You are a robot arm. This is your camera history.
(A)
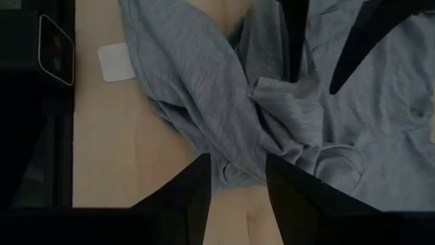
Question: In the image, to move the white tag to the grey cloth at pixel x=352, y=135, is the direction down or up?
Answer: down

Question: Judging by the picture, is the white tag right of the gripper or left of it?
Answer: left

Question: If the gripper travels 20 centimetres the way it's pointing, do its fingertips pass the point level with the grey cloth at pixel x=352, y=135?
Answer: yes

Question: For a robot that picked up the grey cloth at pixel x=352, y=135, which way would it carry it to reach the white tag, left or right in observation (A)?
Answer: left

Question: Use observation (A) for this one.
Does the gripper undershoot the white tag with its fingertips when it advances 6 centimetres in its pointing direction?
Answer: yes

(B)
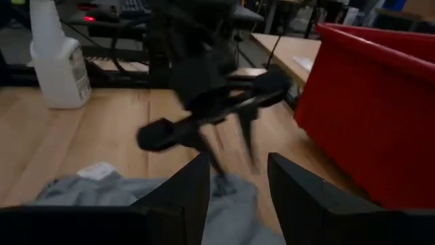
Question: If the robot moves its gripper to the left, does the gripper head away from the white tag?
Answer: no

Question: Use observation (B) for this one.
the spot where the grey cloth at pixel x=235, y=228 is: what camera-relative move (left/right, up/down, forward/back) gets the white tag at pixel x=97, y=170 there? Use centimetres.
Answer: 20.5 centimetres right, 5.5 centimetres down and 6.7 centimetres back

